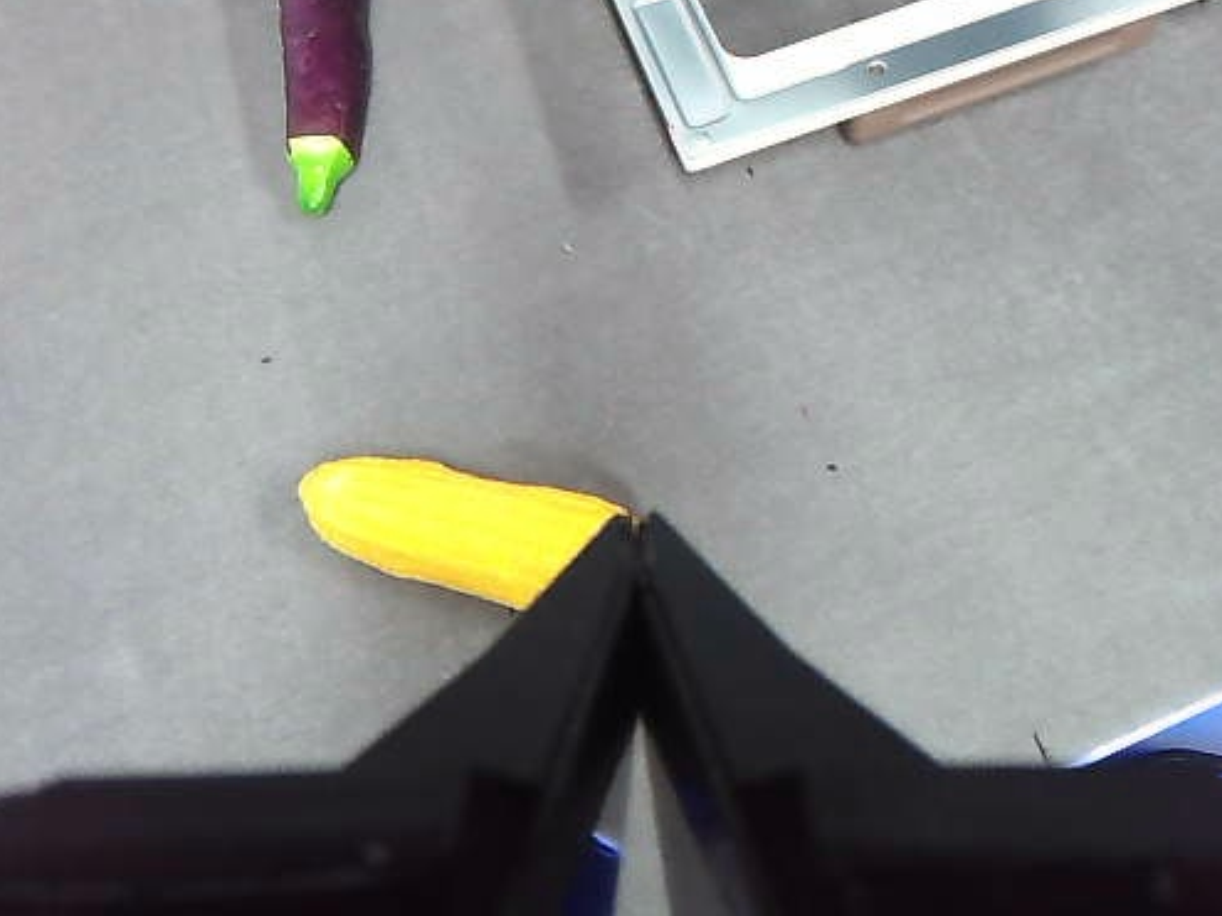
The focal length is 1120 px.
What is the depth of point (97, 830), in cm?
5.4
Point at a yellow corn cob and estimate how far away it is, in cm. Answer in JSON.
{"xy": [433, 522], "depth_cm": 39.2}
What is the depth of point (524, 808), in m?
0.069
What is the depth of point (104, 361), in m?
0.476
